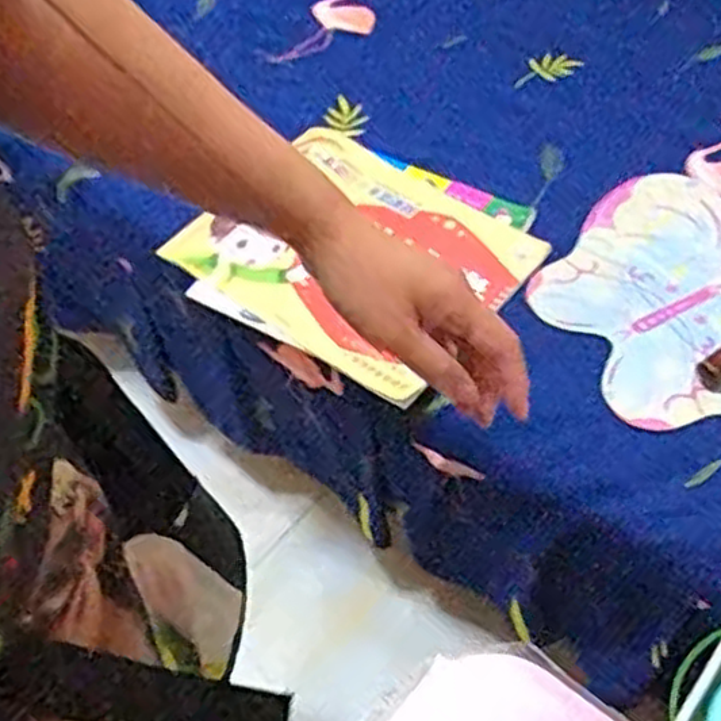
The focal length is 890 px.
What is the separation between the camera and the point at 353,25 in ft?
4.474

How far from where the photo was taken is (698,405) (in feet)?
2.738

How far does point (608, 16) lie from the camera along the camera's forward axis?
1.344m

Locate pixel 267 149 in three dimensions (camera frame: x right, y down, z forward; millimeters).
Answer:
(-44, -106, 475)

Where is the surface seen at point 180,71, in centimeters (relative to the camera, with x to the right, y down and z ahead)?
(-8.4, -14.0, 46.6)

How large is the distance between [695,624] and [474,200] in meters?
0.554

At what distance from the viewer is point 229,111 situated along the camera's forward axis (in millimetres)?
472

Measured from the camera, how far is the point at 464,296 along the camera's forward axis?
49.4 cm

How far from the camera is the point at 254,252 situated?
105.7 centimetres

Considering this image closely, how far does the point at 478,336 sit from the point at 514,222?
581mm

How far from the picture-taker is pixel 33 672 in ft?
1.324

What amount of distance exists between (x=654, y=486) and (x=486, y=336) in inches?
16.59

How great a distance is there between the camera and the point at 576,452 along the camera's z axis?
874 mm

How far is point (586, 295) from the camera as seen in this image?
0.953m

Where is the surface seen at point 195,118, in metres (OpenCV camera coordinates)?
(-0.078, -0.120, 0.474)
